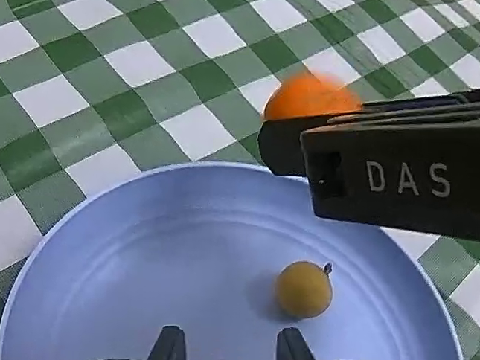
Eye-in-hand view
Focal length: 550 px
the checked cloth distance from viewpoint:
308 millimetres
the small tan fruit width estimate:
27 millimetres
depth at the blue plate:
248 millimetres
